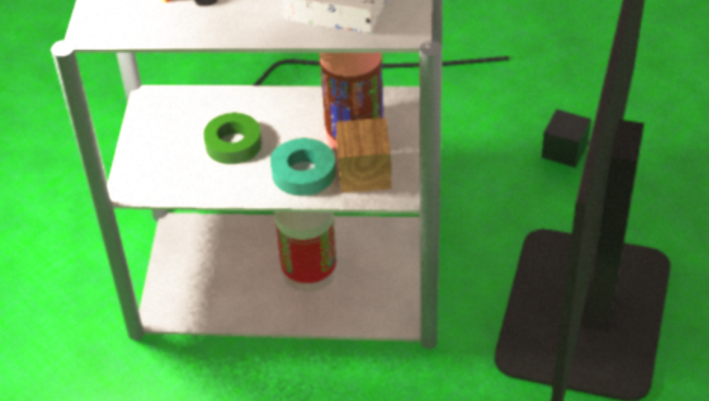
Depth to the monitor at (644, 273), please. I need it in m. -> 1.56 m.
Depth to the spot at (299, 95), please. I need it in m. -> 1.48 m.
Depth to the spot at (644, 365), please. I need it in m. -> 1.47 m.
